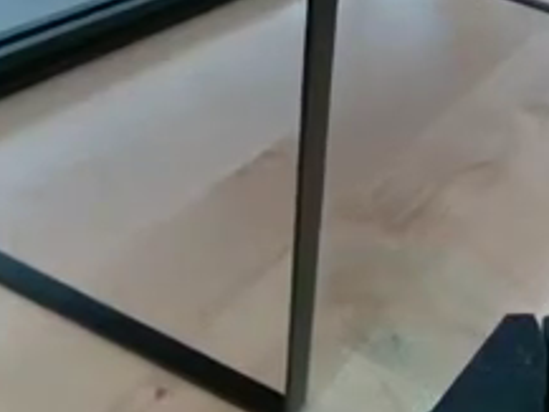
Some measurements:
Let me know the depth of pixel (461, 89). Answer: 44 cm
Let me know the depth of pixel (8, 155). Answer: 36 cm
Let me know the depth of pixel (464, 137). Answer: 40 cm
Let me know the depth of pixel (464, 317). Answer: 30 cm
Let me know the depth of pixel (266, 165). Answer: 37 cm
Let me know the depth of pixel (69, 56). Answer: 43 cm
